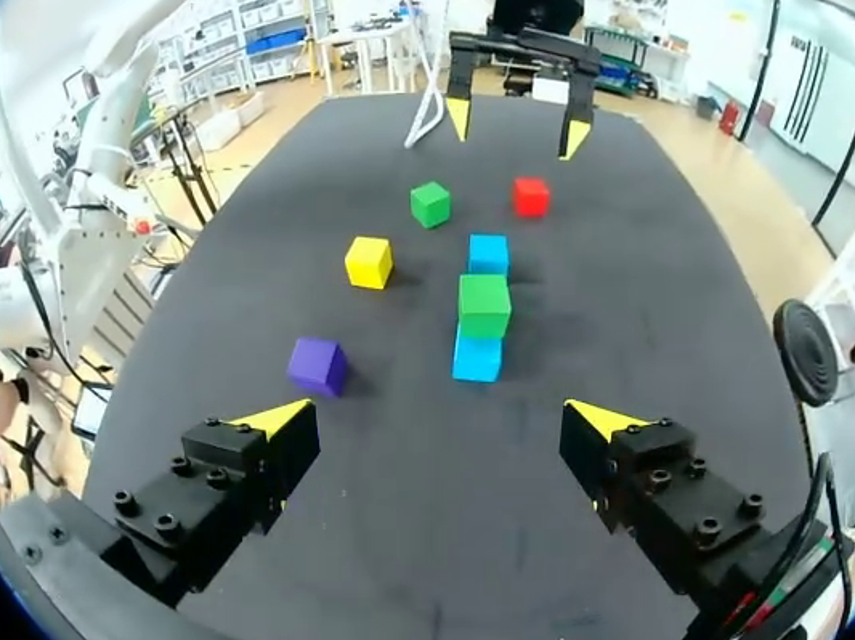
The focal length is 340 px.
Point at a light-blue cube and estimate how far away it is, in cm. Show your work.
Location: (478, 355)
Opposite edges: (454, 353), (501, 358)
Size in pixels = sqrt((501 - 454)^2 + (358 - 353)^2) = 47 px
True size: about 3.1 cm
Depth = focal length * true size / size in pixels = 340 * 3.1 / 47 = 22.4 cm
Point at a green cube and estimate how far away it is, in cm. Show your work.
Location: (485, 307)
Opposite edges: (485, 275), (485, 337)
Size in pixels = 337 - 275 = 62 px
True size: about 4.0 cm
Depth = focal length * true size / size in pixels = 340 * 4.0 / 62 = 21.9 cm
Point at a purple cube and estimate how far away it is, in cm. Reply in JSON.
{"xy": [318, 369], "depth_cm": 20.3}
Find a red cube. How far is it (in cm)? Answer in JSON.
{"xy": [531, 194], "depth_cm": 33.1}
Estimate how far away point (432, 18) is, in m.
2.958
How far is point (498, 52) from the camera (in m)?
0.247
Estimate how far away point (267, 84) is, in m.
3.474
